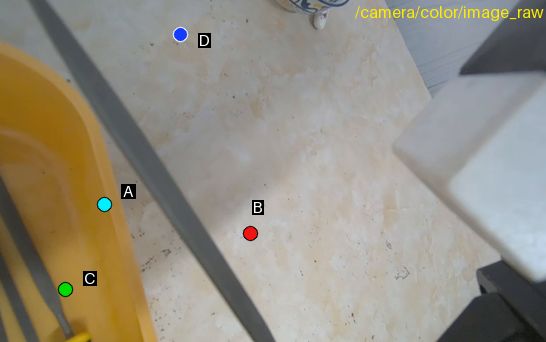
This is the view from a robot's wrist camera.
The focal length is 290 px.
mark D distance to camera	28.0 cm
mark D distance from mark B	17.6 cm
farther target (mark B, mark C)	mark B
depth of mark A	15.1 cm
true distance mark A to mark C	6.6 cm
